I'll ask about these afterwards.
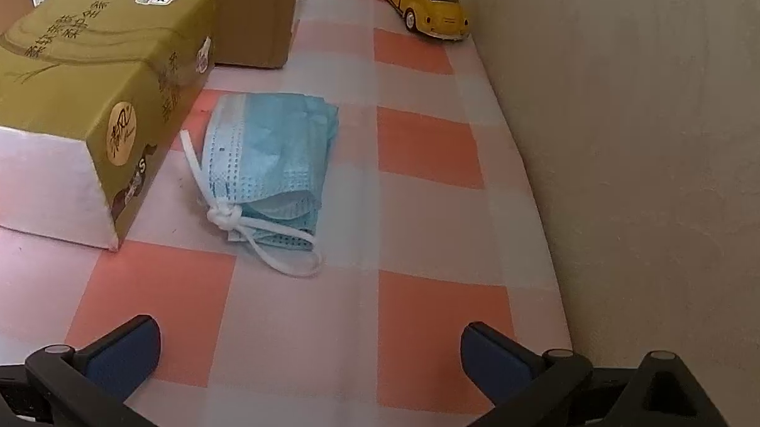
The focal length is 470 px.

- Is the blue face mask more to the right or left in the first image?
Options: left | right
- left
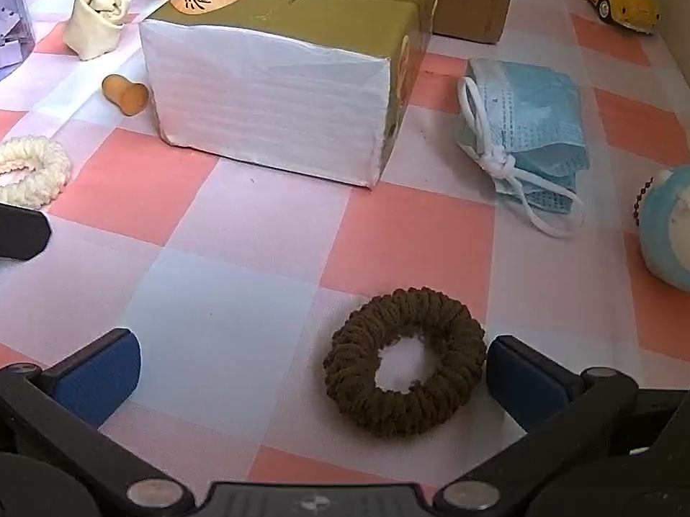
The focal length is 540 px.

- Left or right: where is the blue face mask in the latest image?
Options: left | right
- right
